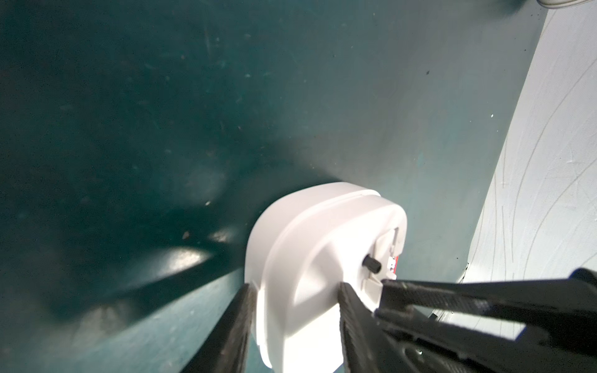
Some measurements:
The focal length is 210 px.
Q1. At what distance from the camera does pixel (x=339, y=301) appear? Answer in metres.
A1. ~0.092 metres

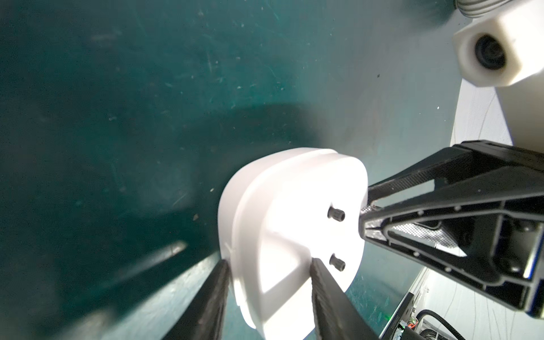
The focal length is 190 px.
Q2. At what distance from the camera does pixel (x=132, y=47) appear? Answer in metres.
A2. ~0.066 metres

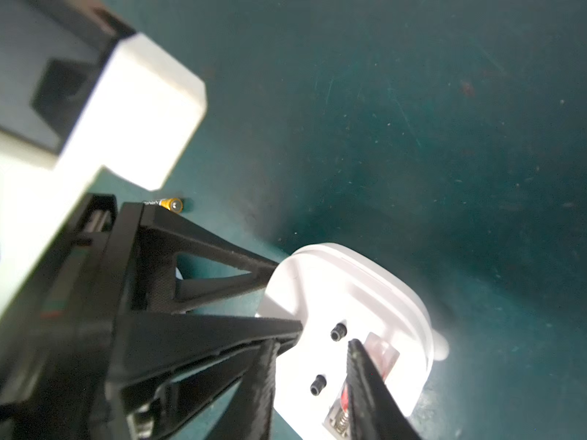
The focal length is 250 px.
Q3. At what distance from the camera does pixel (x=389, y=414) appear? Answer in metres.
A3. ~0.061 metres

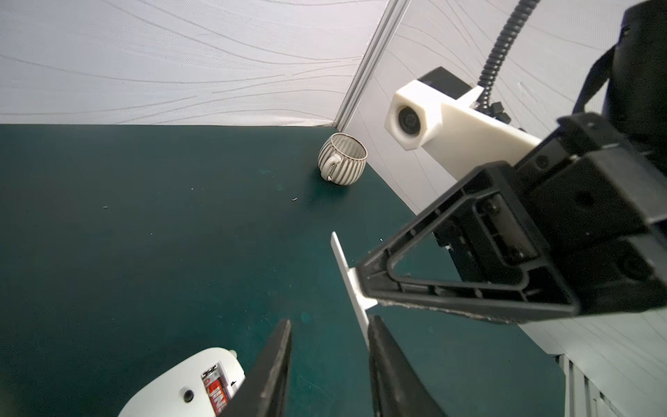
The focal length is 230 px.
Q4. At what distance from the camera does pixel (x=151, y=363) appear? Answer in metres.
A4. ~0.208 metres

